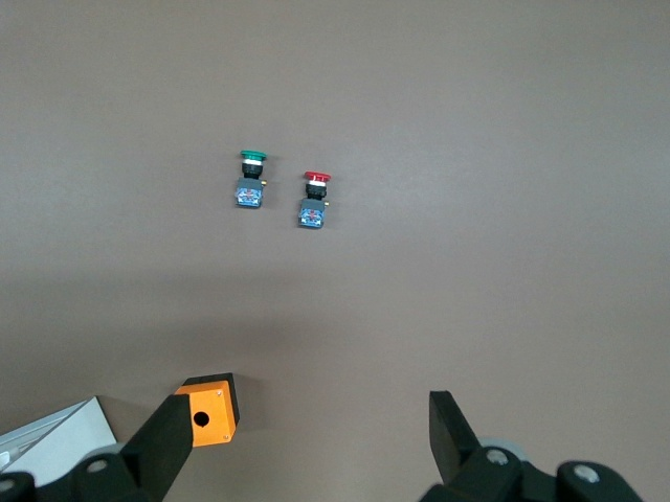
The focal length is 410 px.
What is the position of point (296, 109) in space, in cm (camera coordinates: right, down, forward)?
(-5.9, -21.0, 59.0)

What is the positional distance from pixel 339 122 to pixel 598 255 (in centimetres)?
44.6

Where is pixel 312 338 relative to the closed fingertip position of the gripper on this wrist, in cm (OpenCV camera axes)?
(-2.7, 7.2, 45.7)

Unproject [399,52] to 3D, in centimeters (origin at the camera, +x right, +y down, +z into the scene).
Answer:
(9.0, -29.1, 58.6)

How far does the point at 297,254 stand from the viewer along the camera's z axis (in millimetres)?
610

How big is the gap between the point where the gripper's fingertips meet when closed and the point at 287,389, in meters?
0.49

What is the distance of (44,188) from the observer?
1.930 feet

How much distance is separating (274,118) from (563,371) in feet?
1.95

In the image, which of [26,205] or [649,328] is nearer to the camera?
[26,205]

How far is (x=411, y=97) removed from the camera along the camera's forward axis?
0.59m

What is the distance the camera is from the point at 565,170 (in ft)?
2.00

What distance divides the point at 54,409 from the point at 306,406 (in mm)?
385

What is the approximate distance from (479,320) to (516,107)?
12.84 inches

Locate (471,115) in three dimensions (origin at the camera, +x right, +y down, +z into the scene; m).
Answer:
(0.199, -0.203, 0.597)

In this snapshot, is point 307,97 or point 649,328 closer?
point 307,97

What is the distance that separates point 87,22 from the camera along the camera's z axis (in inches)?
22.45

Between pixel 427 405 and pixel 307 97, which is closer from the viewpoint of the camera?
pixel 307 97

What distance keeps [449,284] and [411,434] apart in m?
0.25

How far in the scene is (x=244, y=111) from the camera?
588mm

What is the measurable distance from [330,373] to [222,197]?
315mm

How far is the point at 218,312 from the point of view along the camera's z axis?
2.011 ft

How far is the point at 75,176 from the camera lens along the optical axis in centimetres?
58.9

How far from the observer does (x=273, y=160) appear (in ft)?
1.96

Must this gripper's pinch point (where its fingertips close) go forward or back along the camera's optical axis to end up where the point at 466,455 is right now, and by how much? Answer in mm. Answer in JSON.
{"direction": "back", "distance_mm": 51}

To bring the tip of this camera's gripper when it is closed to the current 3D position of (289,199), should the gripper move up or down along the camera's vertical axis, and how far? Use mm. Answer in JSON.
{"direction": "up", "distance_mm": 139}
